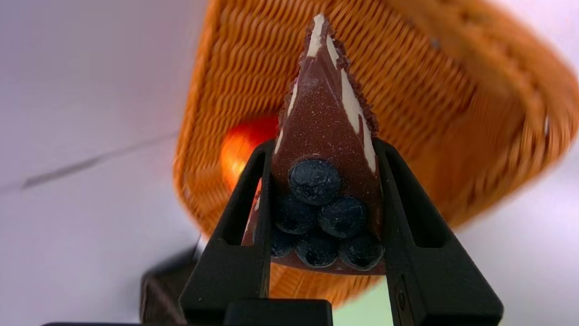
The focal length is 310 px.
1. What's the depth to pixel (454, 161)?
6.9 inches
2. How far away does pixel (511, 276) sit from the point where this was shot?
8.5 inches
3. How far is pixel (268, 66) located from pixel (538, 237)?
9.0 inches
4. Camera distance of pixel (89, 216)?
12.1 inches
5. Distance of pixel (538, 237) from the lens?
7.7 inches
6. Quick one: depth of pixel (506, 77)?
4.3 inches
7. Distance from camera to pixel (33, 142): does it exceed 3 inches? (yes/no)
yes
8. I want to know how far pixel (89, 216) is from pixel (511, 276).
14.6 inches
